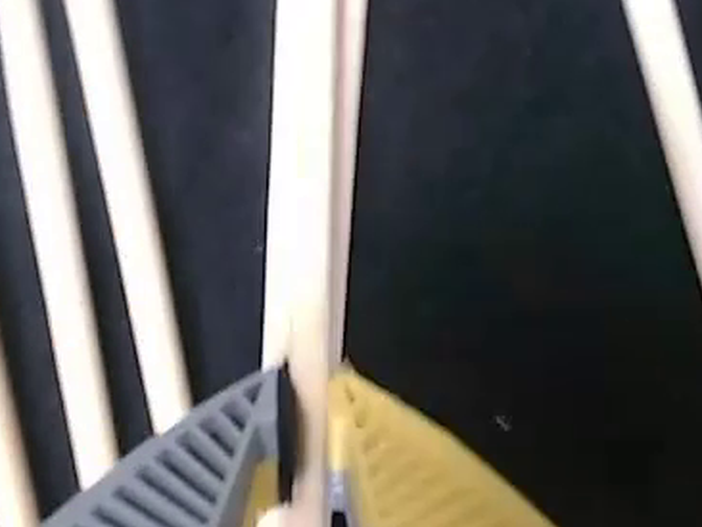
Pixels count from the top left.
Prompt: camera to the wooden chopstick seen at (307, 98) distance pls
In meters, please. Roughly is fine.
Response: 0.12 meters, roughly.

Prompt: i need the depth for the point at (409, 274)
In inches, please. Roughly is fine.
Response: The point at (409, 274) sits about 5 inches away.

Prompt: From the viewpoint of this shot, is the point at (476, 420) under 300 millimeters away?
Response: yep

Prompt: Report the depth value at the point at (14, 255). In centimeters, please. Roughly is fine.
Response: It's about 12 centimeters away.

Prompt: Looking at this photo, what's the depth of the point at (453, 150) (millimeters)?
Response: Approximately 124 millimeters.

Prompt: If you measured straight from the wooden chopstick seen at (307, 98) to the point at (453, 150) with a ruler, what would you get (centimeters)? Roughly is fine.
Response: Best guess: 2 centimeters.

